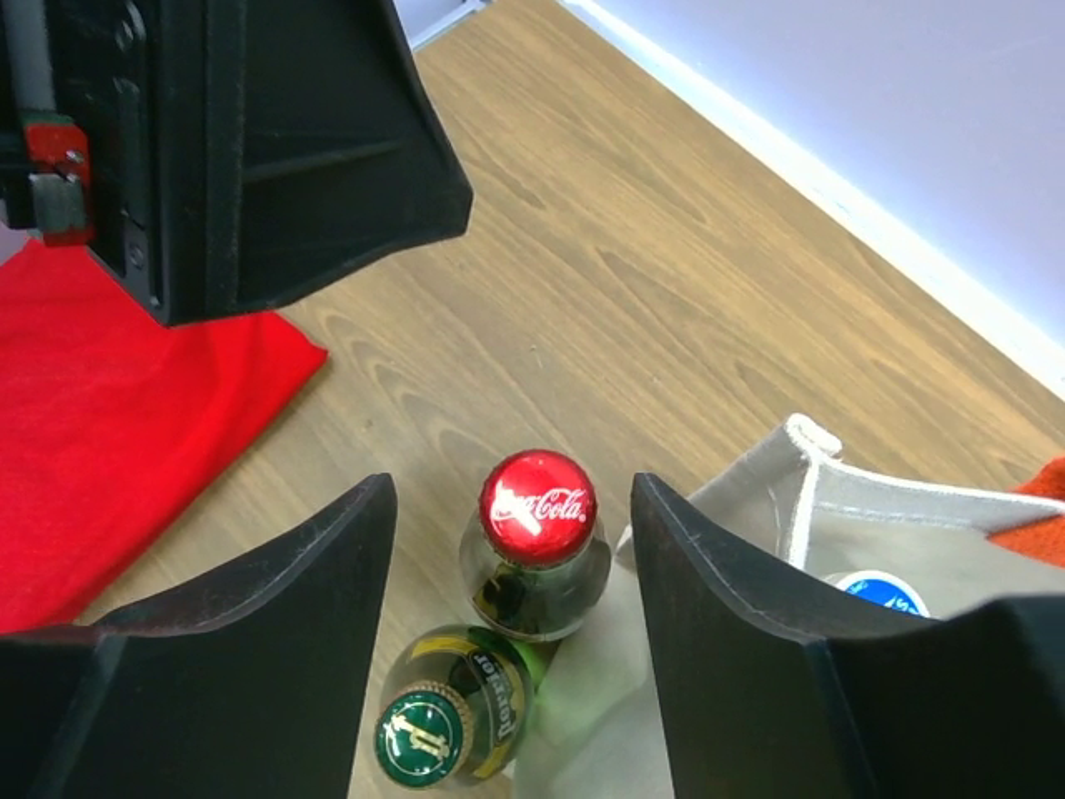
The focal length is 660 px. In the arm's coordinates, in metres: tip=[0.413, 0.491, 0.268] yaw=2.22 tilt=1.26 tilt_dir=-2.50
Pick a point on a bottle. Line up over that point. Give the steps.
Bottle: pixel (534, 550)
Going straight down, the gripper lands at: (510, 489)
Offset right in the image ≈ 0.005 m
Offset up in the image ≈ -0.013 m
Image right, in the arm's axes = (cos(yaw), sin(yaw)) = (cos(2.22), sin(2.22)) = (-0.605, 0.797)
Image up, in the arm's axes = (-sin(yaw), cos(yaw)) = (-0.797, -0.605)
Move = offset right × image right + offset up × image up = 0.005 × (-0.605, 0.797) + (-0.013) × (-0.797, -0.605) = (0.007, 0.012) m
Target = tip + move = (0.413, 0.491) + (0.007, 0.012) = (0.420, 0.503) m
Length of the move = √(0.007² + 0.012²) = 0.014 m
Lined up already (within 0.02 m)? 0.014 < 0.02, so yes
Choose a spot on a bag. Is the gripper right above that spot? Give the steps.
Bag: pixel (829, 516)
Going straight down, the gripper lands at: (510, 489)
Offset right in the image ≈ 0.082 m
Offset up in the image ≈ -0.002 m
Image right, in the arm's axes = (cos(yaw), sin(yaw)) = (cos(2.22), sin(2.22)) = (-0.605, 0.797)
Image up, in the arm's axes = (-sin(yaw), cos(yaw)) = (-0.797, -0.605)
Move = offset right × image right + offset up × image up = 0.082 × (-0.605, 0.797) + (-0.002) × (-0.797, -0.605) = (-0.048, 0.067) m
Target = tip + move = (0.413, 0.491) + (-0.048, 0.067) = (0.365, 0.558) m
Length of the move = √((-0.048)² + 0.067²) = 0.082 m
Lined up (within 0.02 m)? 0.082 ≥ 0.02, so no
